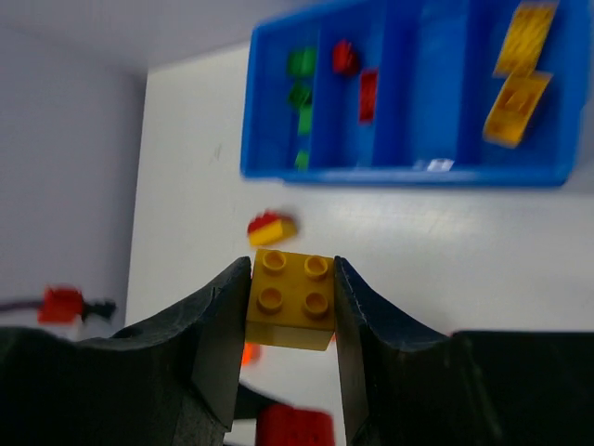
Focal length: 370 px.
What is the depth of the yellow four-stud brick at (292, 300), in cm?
14.1
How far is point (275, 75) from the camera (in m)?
0.491
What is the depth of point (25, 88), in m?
0.640
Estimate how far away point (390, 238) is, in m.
0.432
